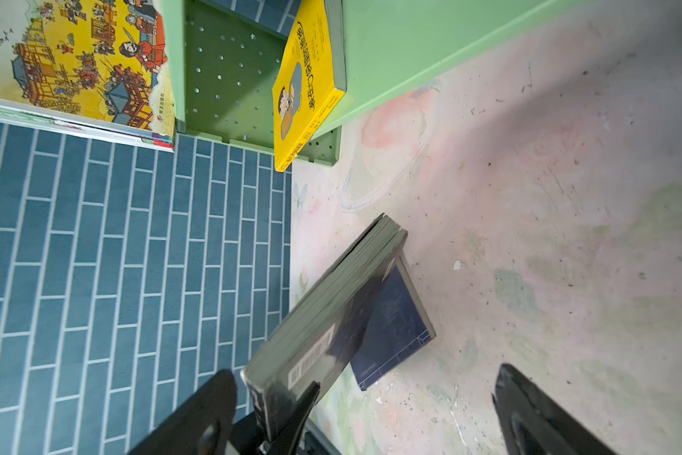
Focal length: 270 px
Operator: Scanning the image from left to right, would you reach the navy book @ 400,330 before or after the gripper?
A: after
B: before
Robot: A
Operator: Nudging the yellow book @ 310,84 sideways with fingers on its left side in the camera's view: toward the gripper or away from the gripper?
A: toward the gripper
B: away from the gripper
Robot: A
